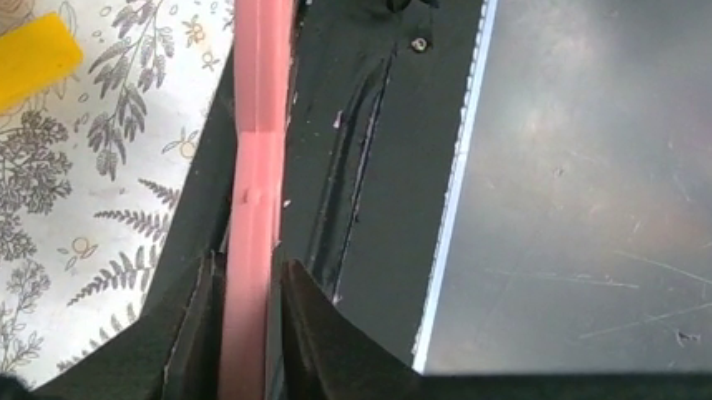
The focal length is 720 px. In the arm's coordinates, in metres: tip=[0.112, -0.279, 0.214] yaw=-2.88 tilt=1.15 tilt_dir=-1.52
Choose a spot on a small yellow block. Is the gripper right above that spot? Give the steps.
Small yellow block: at (9, 68)
Where the gripper would land: (248, 266)
Error right in the picture ≈ -0.038 m
Error up in the picture ≈ 0.101 m
Picture right, in the arm's axes = (cos(yaw), sin(yaw)) = (cos(-2.88), sin(-2.88)) = (-0.966, -0.259)
Picture up, in the arm's axes = (-sin(yaw), cos(yaw)) = (0.259, -0.966)
Move = error right * picture right + error up * picture up = -0.038 * (-0.966, -0.259) + 0.101 * (0.259, -0.966) = (0.063, -0.088) m
New position = tip + move = (0.112, -0.279) + (0.063, -0.088) = (0.175, -0.367) m
Length of the move = sqrt(0.063^2 + (-0.088)^2) = 0.108 m
Lined up (within 0.02 m)? 0.108 >= 0.02, so no
